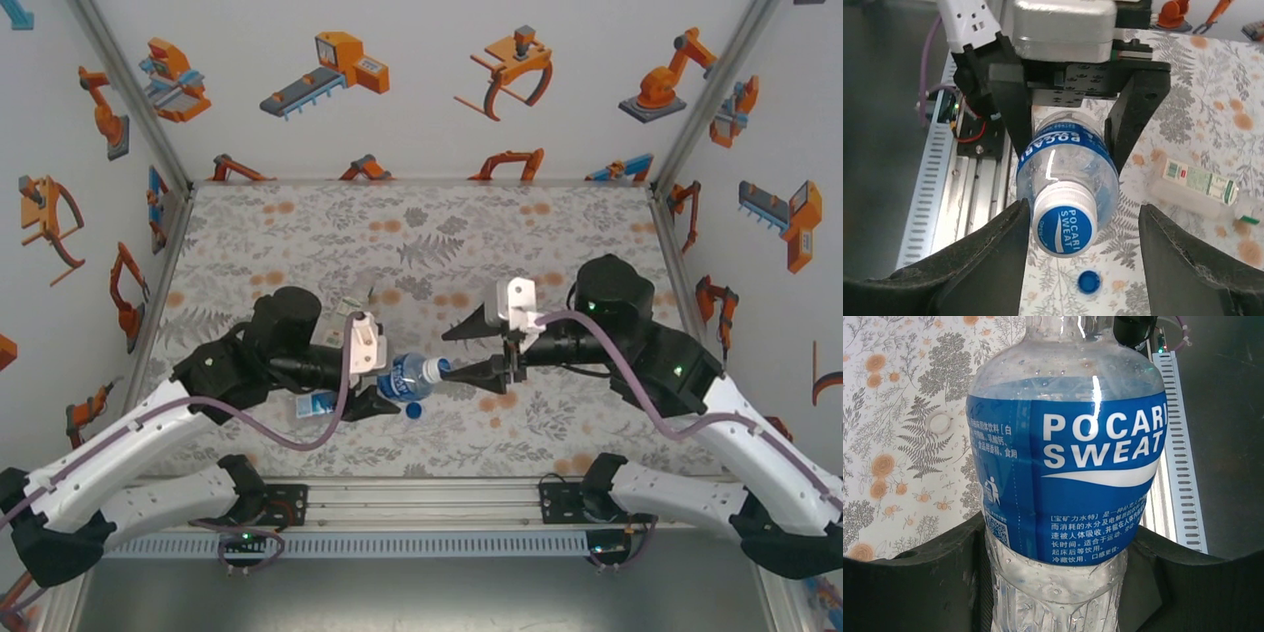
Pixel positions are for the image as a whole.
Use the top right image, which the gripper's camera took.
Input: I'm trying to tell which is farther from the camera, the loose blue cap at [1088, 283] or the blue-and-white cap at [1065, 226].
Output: The loose blue cap
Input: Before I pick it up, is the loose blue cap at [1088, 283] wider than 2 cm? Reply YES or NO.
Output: YES
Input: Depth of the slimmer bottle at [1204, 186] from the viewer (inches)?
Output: Roughly 20.8 in
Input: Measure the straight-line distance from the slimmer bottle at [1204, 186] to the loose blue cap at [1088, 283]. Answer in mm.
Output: Roughly 219 mm
